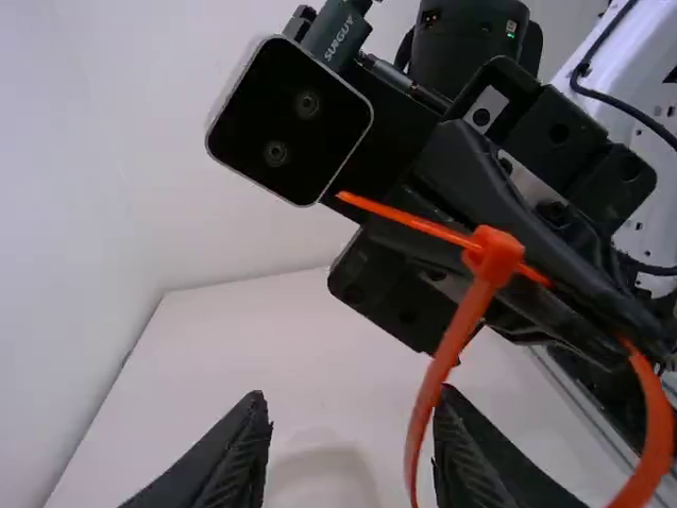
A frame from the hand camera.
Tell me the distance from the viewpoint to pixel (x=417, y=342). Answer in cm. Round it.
16 cm
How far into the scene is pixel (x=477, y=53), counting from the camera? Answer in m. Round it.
0.20 m
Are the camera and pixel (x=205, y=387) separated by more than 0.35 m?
yes
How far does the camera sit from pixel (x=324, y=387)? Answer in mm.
629 mm
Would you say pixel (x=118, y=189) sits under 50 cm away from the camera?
no
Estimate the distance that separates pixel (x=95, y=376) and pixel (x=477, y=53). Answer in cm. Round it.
74 cm
